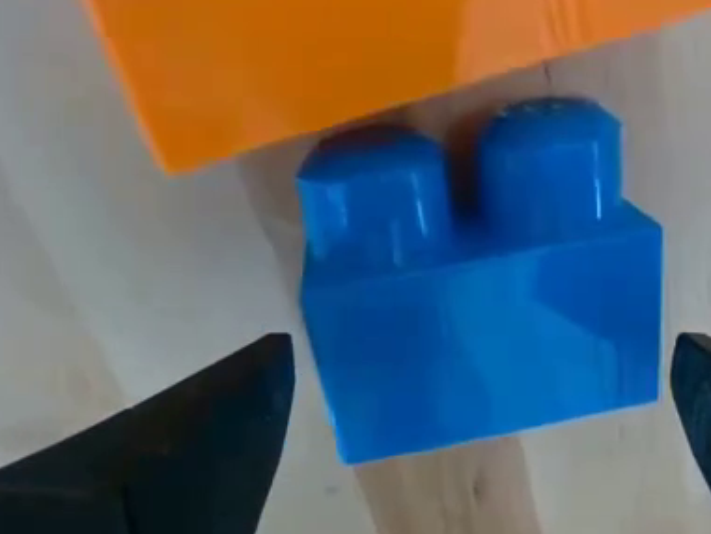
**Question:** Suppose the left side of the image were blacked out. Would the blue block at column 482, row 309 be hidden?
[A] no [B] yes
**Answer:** [A] no

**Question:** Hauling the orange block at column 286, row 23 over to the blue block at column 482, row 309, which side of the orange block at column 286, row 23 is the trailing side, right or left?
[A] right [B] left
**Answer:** [B] left

